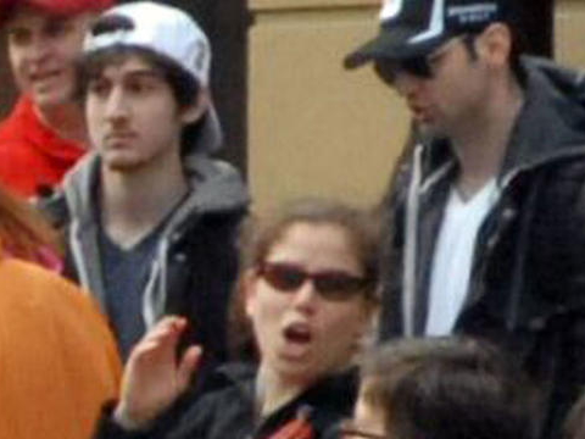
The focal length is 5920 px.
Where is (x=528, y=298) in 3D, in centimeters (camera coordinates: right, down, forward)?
(43, 14, 1090)

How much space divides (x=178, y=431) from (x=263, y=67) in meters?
7.79

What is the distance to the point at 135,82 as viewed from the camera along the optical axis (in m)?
12.3

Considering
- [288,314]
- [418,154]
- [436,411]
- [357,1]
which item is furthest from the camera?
[357,1]

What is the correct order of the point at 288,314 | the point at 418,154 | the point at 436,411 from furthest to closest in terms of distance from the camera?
the point at 418,154 > the point at 288,314 > the point at 436,411

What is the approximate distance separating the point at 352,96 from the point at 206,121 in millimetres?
4741

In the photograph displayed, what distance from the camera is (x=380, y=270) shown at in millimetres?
9929

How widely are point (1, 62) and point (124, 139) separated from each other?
30.0 ft

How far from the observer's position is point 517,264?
35.7 feet

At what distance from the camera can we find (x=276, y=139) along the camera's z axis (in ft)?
57.5

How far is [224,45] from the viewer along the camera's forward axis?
18860mm

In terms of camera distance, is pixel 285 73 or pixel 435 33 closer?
pixel 435 33

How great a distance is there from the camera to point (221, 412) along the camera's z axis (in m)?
9.76

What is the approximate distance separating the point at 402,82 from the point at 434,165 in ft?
0.69

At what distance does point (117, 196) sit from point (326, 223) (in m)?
2.47

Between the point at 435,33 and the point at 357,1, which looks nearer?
the point at 435,33

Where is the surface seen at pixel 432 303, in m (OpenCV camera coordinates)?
(0.26, 0.16, 11.17)

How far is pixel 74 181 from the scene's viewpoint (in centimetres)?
1259

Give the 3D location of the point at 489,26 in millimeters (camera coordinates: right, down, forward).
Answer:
(375, -368, 11288)

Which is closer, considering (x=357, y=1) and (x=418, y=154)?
(x=418, y=154)

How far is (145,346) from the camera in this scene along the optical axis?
9728 mm

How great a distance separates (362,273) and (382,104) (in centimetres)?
745

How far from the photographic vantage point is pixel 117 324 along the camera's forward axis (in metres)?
12.1
